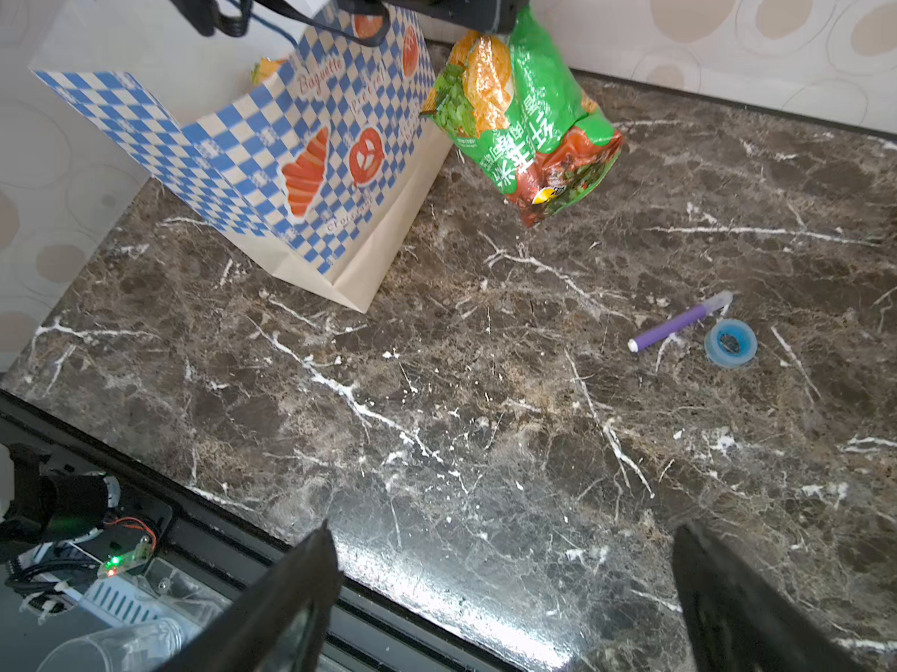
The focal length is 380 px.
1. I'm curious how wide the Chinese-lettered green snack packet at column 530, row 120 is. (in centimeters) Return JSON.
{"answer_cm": 8.7}
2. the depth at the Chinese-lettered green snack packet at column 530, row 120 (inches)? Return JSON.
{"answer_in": 9.9}
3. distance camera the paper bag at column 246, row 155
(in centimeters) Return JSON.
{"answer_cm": 27.2}
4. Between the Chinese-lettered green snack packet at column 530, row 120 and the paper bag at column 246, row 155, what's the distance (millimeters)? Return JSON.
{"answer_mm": 203}
